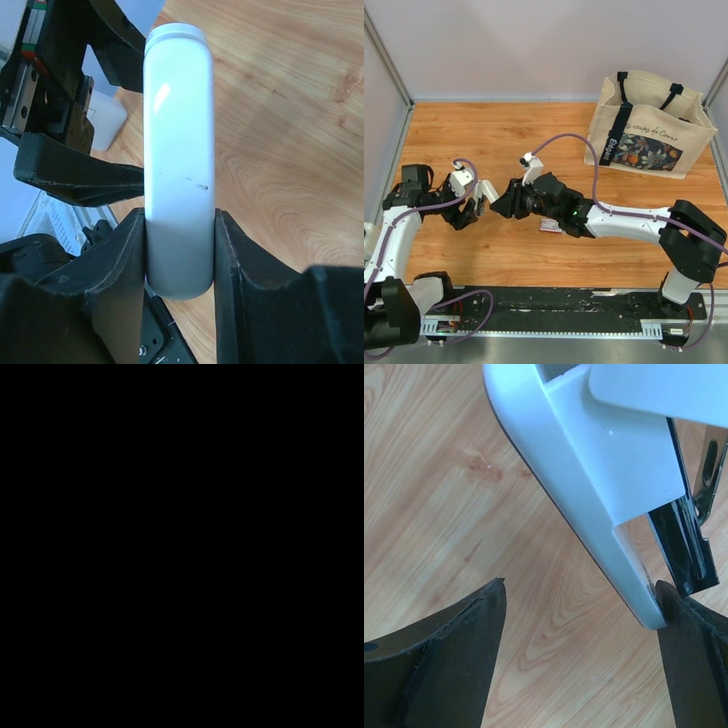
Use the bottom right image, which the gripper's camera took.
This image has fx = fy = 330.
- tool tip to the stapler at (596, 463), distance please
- 9.1cm
